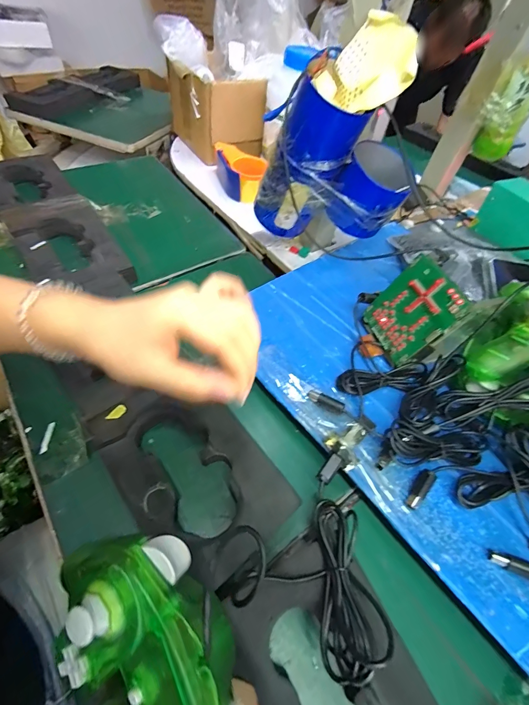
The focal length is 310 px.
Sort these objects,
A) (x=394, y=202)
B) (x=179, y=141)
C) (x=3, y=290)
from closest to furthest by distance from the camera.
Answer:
(x=3, y=290)
(x=394, y=202)
(x=179, y=141)

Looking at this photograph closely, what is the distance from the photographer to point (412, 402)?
0.35 metres

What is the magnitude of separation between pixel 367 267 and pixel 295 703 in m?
0.52

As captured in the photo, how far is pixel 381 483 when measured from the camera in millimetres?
303

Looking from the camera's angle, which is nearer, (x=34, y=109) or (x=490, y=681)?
(x=490, y=681)

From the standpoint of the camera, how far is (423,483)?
11.74 inches

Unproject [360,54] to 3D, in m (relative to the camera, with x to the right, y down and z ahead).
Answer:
(0.109, -0.336, 0.348)

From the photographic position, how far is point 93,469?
320 mm

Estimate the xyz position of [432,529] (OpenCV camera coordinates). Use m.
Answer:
(0.156, 0.164, 0.287)

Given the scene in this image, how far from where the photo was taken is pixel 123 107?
89.1 centimetres

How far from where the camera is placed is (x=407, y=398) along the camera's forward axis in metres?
0.35

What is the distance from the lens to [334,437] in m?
0.32

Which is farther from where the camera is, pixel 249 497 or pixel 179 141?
pixel 179 141

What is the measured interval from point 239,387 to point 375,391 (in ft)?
0.74

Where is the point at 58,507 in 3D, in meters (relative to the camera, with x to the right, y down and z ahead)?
(-0.199, 0.150, 0.298)

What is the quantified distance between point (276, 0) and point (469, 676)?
1066 mm

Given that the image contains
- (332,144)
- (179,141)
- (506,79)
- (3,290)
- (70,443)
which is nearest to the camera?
(3,290)

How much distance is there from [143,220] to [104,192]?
7.82 inches

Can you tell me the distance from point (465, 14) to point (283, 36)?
0.81m

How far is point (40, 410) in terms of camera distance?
1.134 ft

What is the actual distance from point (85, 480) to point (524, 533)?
42.8 cm

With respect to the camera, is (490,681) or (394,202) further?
(394,202)

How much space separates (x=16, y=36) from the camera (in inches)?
59.55
